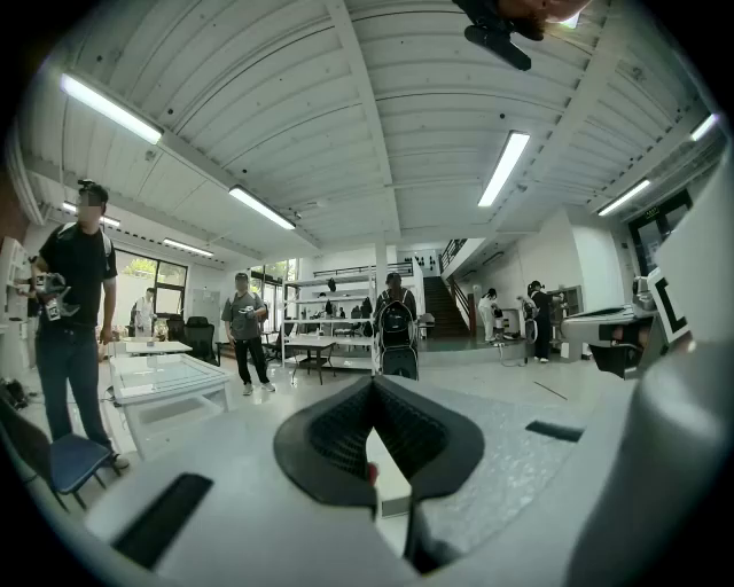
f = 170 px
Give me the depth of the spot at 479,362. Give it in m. 3.106
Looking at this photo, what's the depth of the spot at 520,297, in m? 3.983
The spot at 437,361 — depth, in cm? 336.8
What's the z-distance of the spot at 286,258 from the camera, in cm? 436.9
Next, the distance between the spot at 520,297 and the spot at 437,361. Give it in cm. 316.0
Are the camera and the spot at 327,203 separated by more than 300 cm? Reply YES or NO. NO
